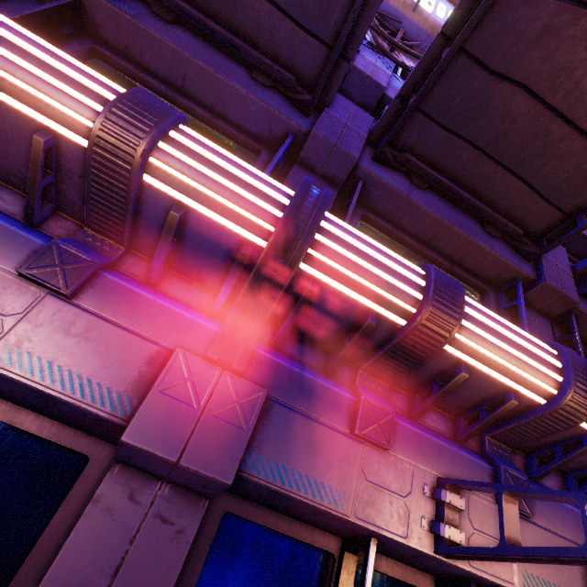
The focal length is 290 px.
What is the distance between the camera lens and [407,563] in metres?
2.98

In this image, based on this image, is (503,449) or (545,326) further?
(545,326)

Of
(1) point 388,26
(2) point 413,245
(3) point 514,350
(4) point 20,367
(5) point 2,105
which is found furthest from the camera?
(1) point 388,26

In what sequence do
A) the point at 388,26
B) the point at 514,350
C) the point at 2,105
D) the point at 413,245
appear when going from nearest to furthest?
1. the point at 2,105
2. the point at 514,350
3. the point at 413,245
4. the point at 388,26

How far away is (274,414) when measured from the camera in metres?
2.66

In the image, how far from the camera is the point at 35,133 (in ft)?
7.95

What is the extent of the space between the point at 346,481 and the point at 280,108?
5.20 metres

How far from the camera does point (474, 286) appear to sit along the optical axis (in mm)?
5809

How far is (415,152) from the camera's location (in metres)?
5.22

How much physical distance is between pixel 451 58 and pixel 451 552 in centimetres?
590

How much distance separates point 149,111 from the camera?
2.39 m

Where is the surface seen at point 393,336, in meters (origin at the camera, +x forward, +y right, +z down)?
(2.98, 1.02, 0.43)

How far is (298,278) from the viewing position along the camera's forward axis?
280 cm

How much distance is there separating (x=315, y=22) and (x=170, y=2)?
2245 millimetres

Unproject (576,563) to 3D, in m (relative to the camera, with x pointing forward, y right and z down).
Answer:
(1.93, 1.87, 1.78)

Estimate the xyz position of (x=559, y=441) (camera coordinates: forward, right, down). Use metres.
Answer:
(3.50, 3.17, 1.76)

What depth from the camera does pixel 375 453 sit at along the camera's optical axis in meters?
2.86

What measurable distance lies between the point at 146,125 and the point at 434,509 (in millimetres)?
4292

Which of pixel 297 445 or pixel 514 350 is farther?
pixel 514 350

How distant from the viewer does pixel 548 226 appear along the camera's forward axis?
550 cm

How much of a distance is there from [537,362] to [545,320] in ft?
12.2

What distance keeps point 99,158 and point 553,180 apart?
652 centimetres

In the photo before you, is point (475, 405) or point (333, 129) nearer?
point (475, 405)
